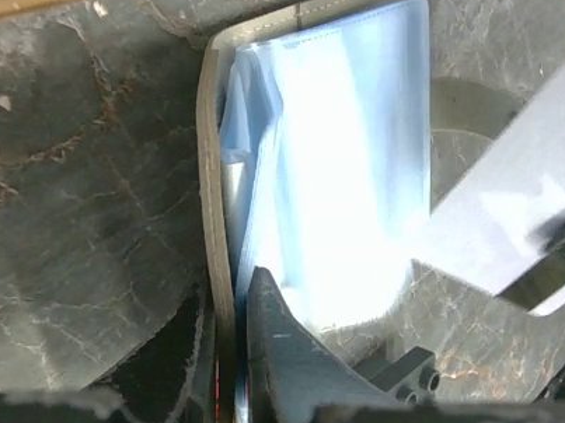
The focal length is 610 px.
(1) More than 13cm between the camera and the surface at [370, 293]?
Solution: Yep.
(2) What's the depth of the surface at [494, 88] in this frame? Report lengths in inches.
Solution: The camera is separated from the surface at [494, 88] by 10.8in.
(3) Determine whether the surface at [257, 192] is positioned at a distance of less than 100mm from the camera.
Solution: Nope.
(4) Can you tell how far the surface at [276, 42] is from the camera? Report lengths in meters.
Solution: The surface at [276, 42] has a depth from the camera of 0.174m.
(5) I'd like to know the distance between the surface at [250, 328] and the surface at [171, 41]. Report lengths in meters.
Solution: Straight-line distance, the surface at [250, 328] to the surface at [171, 41]: 0.084m.
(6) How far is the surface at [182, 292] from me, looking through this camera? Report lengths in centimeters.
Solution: The surface at [182, 292] sits 17.5cm from the camera.
